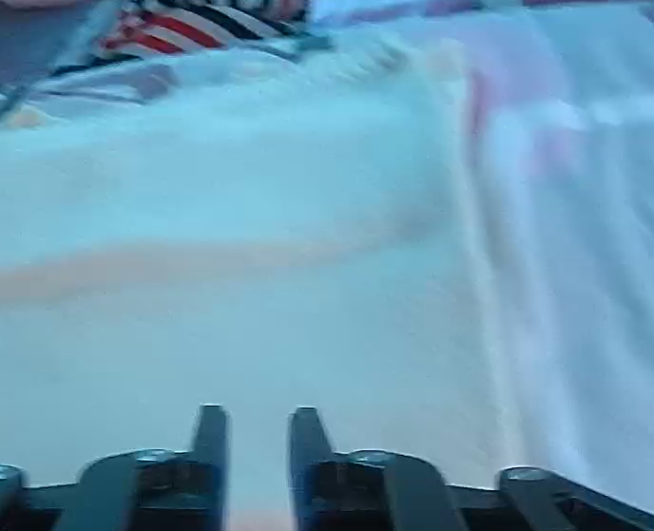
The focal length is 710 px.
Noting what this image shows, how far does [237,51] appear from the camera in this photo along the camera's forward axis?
46.7 centimetres

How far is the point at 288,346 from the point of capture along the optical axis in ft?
0.83

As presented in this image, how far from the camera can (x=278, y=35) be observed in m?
0.86

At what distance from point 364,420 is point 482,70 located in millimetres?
228

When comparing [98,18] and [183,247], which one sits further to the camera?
[98,18]

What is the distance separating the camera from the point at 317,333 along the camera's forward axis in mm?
255

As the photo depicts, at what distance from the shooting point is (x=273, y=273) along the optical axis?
0.930ft

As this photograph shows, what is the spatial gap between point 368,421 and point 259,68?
0.26m

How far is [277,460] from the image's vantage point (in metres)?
0.22

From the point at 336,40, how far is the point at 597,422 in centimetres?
31.5

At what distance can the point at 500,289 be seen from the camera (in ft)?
0.84

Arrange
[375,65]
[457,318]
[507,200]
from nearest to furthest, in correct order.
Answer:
[457,318], [507,200], [375,65]

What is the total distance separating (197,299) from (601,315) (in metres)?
0.15

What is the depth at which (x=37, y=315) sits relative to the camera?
29.1 cm

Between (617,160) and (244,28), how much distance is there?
659 mm

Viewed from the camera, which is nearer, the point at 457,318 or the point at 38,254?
the point at 457,318

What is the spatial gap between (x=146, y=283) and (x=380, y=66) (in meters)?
0.19

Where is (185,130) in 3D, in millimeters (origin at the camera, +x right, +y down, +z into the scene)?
(-78, -75, 383)

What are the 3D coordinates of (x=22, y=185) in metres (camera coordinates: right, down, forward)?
(-0.174, -0.046, 0.378)

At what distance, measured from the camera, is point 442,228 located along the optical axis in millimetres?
283

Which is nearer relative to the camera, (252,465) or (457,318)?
(252,465)

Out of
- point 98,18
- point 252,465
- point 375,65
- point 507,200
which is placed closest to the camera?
point 252,465

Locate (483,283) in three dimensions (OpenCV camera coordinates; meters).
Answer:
(0.057, 0.007, 0.254)
